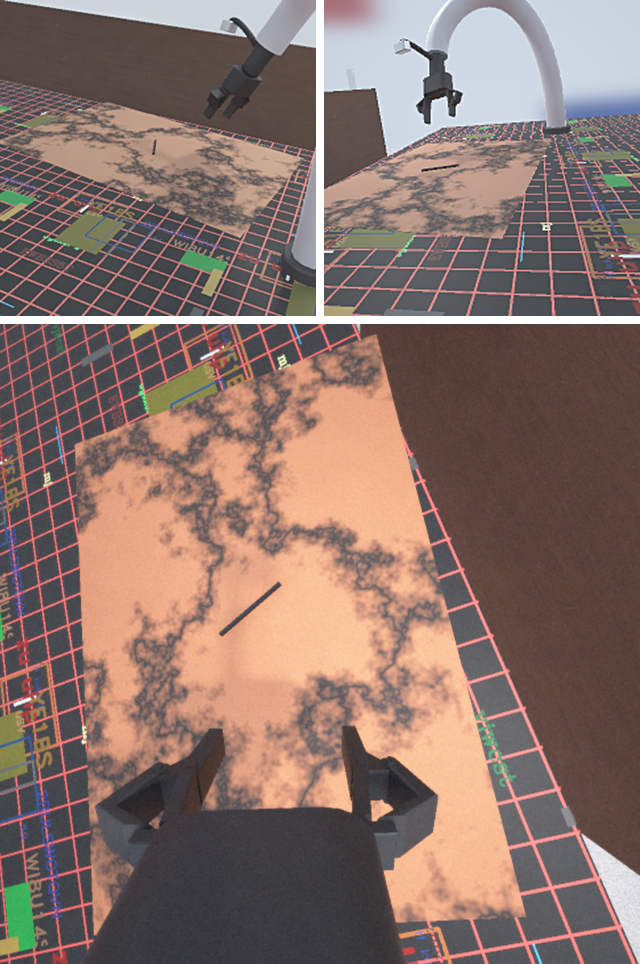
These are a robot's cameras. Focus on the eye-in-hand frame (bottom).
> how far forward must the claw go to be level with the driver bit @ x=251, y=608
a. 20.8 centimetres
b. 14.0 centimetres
b
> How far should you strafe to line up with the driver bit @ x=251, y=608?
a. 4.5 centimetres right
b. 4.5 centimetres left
b
